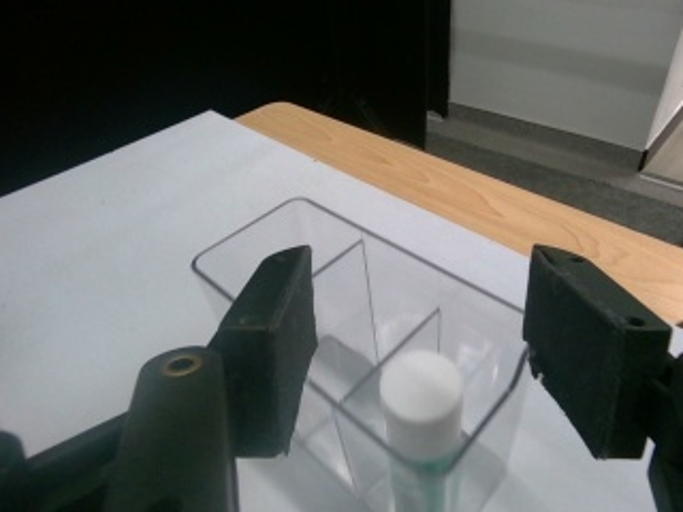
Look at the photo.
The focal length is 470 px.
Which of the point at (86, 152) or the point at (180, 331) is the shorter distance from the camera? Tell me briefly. It looks like the point at (180, 331) is nearer.
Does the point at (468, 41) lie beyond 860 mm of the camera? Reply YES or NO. YES
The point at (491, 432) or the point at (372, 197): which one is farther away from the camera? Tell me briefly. That would be the point at (372, 197).
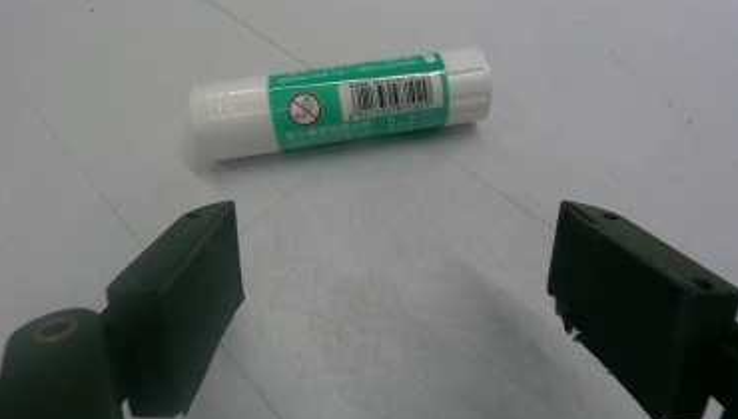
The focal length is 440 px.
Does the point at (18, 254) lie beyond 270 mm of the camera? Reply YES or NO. NO
